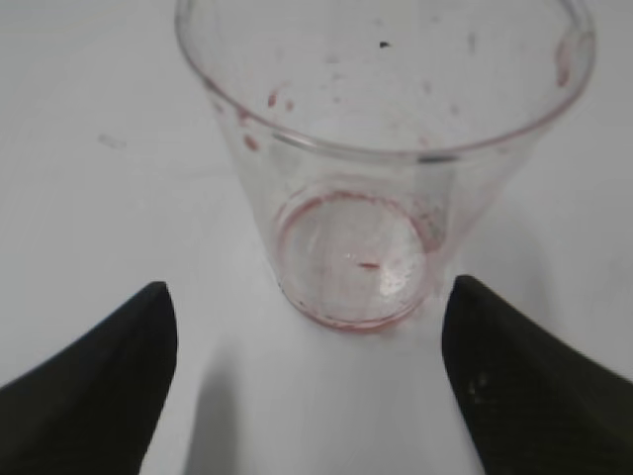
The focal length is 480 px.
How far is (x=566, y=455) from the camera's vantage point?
0.072m

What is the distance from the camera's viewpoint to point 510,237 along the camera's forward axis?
0.167m

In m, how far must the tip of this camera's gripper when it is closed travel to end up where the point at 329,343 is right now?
0.027

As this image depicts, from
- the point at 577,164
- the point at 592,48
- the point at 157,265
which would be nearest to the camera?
the point at 157,265

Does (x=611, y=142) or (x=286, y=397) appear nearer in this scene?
(x=286, y=397)

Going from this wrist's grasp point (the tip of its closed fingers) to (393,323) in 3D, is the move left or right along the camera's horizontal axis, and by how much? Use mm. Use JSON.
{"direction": "right", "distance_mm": 24}

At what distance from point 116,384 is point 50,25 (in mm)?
207

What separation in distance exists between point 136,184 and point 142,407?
0.325ft

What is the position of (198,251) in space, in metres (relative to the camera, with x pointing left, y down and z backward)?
(0.040, 0.011, -0.162)

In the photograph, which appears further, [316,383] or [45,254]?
[45,254]

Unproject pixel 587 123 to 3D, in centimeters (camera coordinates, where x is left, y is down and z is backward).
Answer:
(-10.9, -3.9, -19.8)

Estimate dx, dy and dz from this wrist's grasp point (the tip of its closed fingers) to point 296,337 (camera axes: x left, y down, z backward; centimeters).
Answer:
(0.6, 1.0, -2.5)

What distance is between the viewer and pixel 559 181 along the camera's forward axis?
0.594 ft

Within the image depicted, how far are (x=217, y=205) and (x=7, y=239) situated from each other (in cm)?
7.0

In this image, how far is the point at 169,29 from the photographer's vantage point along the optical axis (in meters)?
0.228

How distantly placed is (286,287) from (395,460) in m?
0.055

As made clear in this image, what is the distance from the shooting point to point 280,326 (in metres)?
0.148

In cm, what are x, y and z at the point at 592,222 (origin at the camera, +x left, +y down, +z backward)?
(-9.6, 0.1, -17.1)

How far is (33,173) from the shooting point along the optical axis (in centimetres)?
17.9

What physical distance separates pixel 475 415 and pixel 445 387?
3.3 cm

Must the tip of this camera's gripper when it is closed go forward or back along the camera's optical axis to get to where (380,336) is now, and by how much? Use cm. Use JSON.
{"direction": "forward", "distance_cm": 2.6}

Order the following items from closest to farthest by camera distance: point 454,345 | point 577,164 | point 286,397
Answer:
1. point 454,345
2. point 286,397
3. point 577,164

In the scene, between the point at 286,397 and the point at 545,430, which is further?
the point at 286,397

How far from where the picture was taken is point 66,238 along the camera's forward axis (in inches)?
6.47

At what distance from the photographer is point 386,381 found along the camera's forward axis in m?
0.139

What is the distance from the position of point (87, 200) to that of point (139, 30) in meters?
0.097

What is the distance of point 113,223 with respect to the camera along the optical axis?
16.8 centimetres
